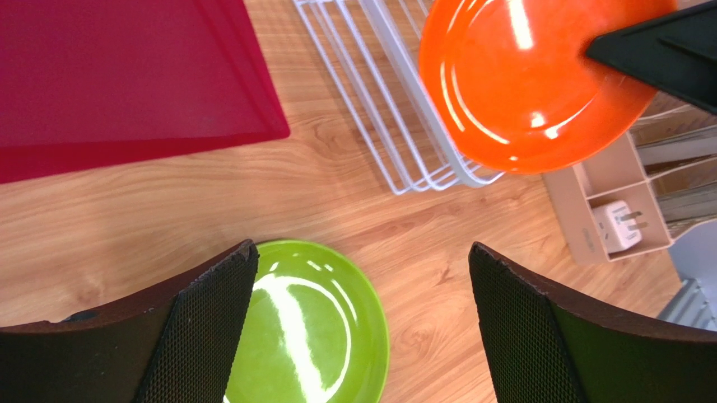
### Which is positioned farther from the gripper's fingertips, the dish rack near x=364, y=31 or the lime green plate near x=312, y=351?
the dish rack

### In the picture, is the dish rack near x=364, y=31 further left or further right than the orange plate near x=536, y=107?
left

### The orange plate near x=536, y=107 is the goal; which way does the dish rack near x=364, y=31 move relative to the camera: farther or closer?
closer

### Which way does the lime green plate near x=312, y=351 have to go in the picture to reach the orange plate near x=536, y=107? Up or down?
up

